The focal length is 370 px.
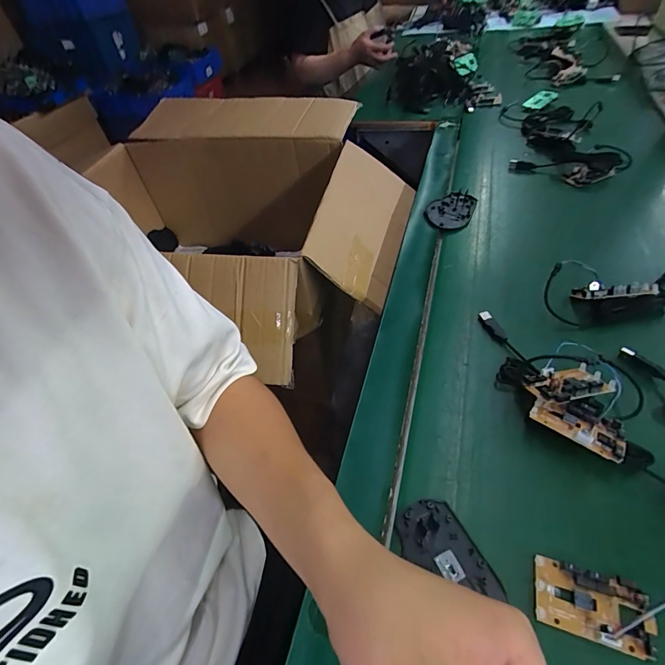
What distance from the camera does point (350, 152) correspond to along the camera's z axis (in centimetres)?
73.0

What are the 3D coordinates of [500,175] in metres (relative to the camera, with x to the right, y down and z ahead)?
(0.324, -0.301, 0.716)

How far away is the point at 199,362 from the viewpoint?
29.7 centimetres

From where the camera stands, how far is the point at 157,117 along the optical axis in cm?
102.2

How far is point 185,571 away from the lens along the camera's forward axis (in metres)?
0.314

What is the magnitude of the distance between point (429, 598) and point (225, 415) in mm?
209

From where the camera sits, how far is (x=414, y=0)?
136.4cm

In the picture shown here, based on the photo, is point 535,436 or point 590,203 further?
point 590,203

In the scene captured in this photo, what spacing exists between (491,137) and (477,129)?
60 mm

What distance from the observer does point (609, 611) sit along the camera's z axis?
0.278 meters

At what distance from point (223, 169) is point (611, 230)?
78.5 centimetres

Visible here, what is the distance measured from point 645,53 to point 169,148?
1388 mm

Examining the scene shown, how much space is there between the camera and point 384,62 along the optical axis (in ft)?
3.814

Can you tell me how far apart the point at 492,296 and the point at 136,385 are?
431 millimetres

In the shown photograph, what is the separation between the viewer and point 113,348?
21.8 cm

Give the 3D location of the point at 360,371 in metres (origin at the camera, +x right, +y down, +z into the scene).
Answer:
(0.075, 0.106, 1.006)

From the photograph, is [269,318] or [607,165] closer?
[269,318]

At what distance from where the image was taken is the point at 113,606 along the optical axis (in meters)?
0.247

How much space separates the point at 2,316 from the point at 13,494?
0.272 feet

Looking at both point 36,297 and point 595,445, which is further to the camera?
point 595,445

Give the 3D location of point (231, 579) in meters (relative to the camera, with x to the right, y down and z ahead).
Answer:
(-0.113, 0.275, 0.414)

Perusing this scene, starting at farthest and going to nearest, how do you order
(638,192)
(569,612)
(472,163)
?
(472,163), (638,192), (569,612)

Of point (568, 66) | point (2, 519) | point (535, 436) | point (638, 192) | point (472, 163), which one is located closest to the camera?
point (2, 519)
